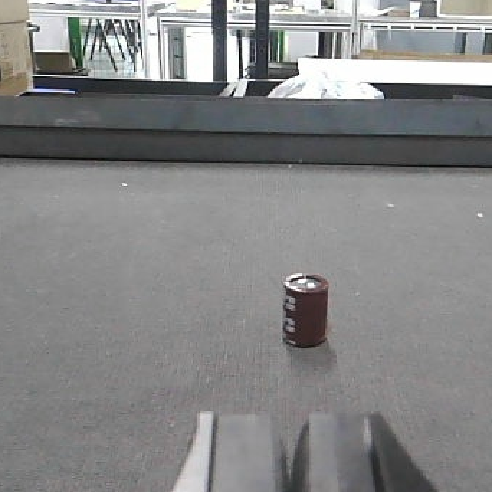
To fit around the cylindrical capacitor, the fingers should spread three centimetres.
A ruler laid along the cylindrical capacitor would read about five centimetres.
